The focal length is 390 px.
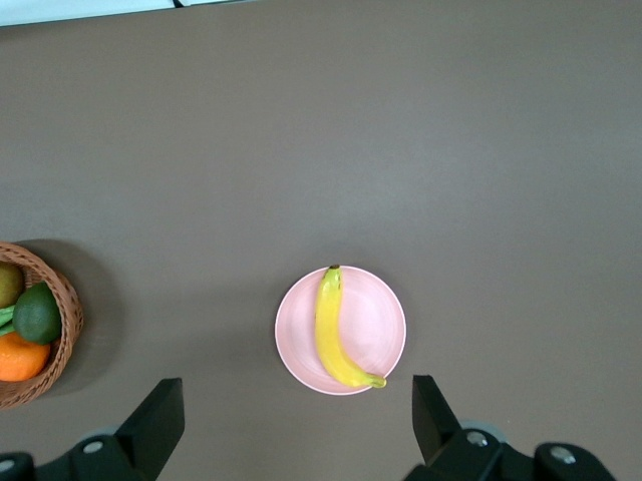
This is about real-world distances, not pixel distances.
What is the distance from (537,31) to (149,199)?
65.2cm

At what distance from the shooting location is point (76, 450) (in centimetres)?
10.2

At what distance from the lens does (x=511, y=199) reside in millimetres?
597

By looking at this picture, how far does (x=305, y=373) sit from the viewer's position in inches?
23.59

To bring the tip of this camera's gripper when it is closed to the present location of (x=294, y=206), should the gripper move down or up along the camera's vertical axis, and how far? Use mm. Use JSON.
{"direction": "up", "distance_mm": 114}

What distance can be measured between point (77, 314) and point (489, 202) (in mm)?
645

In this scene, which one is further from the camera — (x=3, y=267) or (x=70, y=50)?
(x=70, y=50)

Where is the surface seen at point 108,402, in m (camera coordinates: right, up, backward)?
(-0.346, -0.258, -0.619)

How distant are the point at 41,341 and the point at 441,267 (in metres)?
0.600

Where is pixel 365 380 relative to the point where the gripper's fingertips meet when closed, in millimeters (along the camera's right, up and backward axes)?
(74, -148, -417)

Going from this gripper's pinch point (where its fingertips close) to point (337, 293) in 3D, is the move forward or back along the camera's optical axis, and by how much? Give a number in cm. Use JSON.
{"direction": "forward", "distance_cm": 41.7}

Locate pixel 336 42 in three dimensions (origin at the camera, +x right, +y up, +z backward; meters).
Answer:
(0.020, 0.307, -0.594)

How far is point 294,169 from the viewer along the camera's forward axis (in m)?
0.601

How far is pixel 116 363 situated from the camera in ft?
2.023

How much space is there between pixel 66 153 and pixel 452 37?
0.628 metres

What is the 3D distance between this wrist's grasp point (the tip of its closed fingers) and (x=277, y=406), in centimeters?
49.9

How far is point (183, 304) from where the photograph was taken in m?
0.612

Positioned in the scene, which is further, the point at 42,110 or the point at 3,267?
the point at 42,110

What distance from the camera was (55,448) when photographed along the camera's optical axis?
623mm

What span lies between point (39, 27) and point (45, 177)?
234mm

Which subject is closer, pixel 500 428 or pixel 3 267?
pixel 3 267

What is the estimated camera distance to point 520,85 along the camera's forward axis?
591 millimetres

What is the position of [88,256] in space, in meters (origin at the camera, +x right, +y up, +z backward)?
(-0.372, -0.022, -0.611)

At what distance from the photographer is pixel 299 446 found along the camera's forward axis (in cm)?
61.7

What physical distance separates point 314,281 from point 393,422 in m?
0.260
